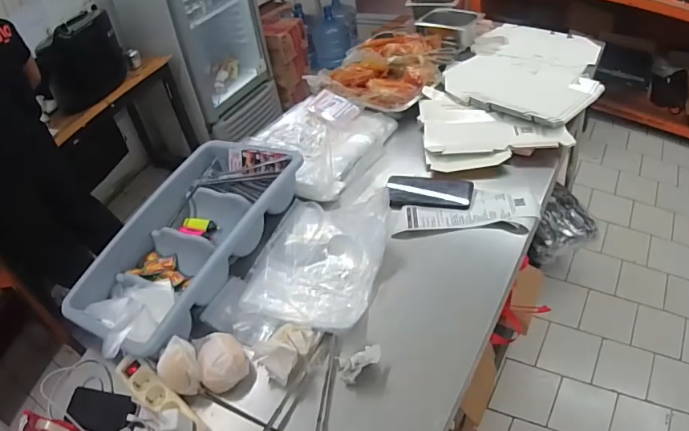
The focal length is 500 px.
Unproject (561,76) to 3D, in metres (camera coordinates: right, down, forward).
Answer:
(0.569, -0.399, 1.221)

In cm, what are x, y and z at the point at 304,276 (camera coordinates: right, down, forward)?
(-7.1, 10.6, 86.7)

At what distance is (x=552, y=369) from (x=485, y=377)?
16.44 inches

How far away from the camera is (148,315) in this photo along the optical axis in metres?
0.772

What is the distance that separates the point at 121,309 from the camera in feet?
2.606

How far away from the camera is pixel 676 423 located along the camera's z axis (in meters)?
1.236

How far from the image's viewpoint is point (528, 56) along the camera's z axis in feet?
4.442

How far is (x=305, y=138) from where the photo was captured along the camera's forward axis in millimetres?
1157

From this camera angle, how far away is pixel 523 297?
4.403 ft

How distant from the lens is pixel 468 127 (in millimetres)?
1099

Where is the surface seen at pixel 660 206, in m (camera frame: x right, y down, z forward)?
(1.455, -0.085, 1.972)

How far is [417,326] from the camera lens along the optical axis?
76.1 cm

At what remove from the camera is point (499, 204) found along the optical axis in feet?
2.942
